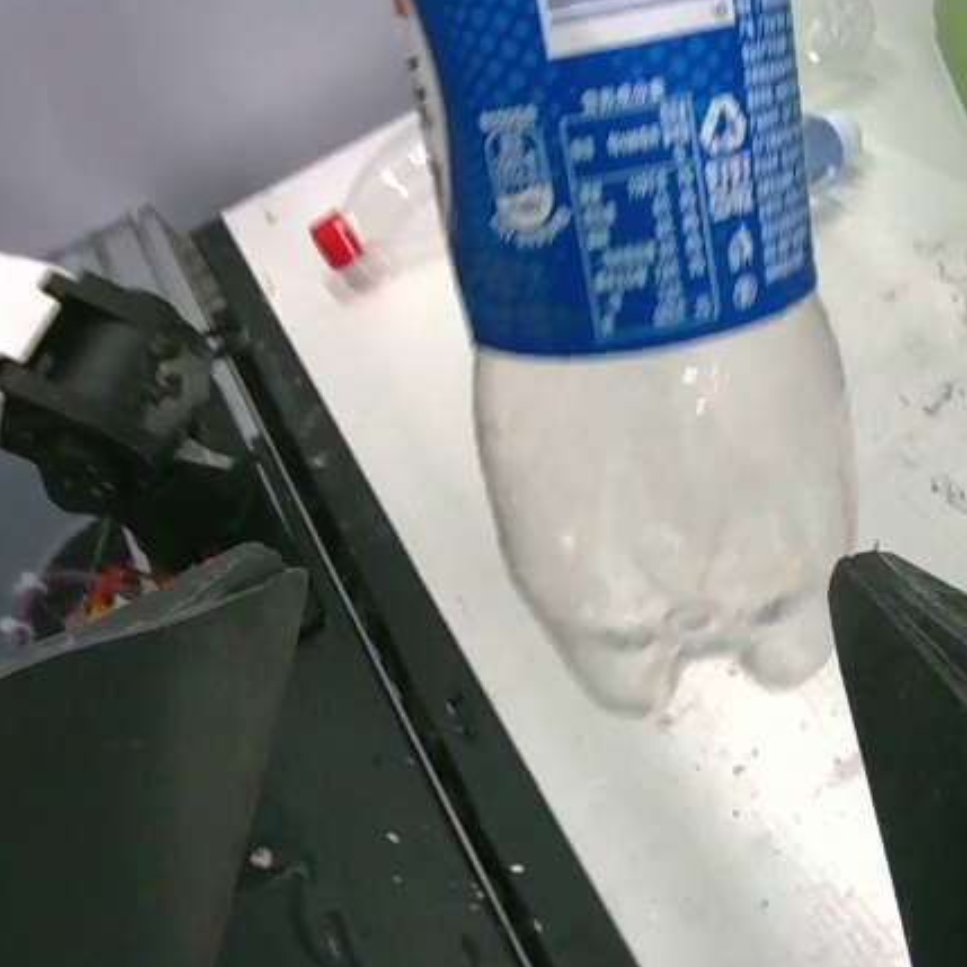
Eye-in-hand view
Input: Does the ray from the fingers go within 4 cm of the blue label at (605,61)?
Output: no
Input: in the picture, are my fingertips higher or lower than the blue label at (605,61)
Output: lower
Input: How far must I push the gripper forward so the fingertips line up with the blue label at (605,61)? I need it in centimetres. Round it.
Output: about 3 cm
